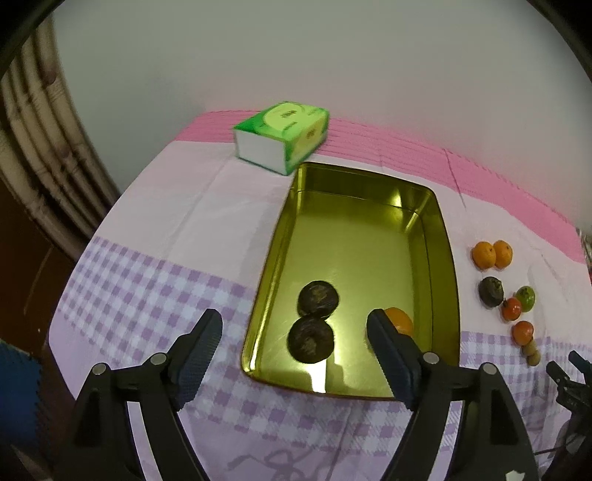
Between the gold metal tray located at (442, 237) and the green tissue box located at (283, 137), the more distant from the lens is the green tissue box.
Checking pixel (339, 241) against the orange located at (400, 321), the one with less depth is the orange located at (400, 321).
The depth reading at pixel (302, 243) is 25.3 cm.
